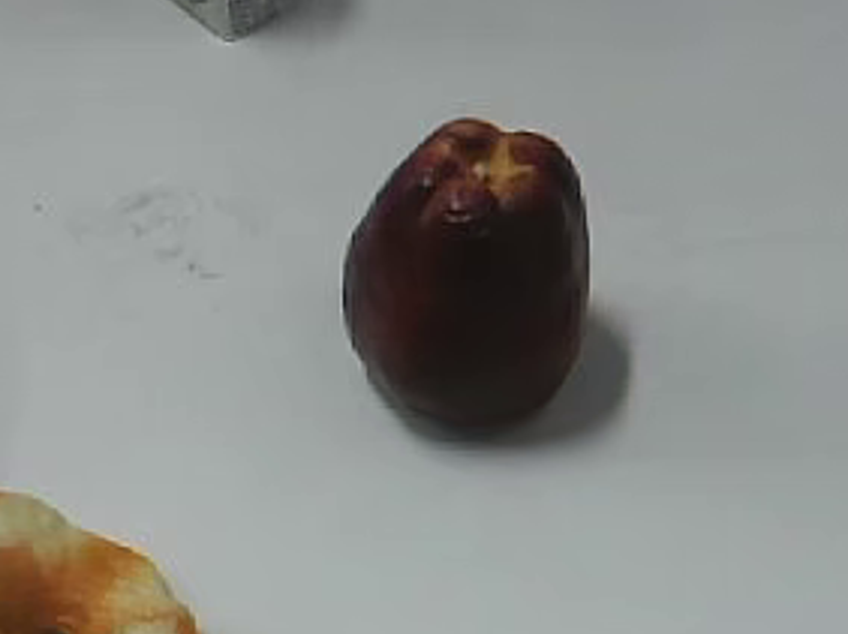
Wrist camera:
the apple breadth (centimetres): 6.8
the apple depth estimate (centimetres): 38.5
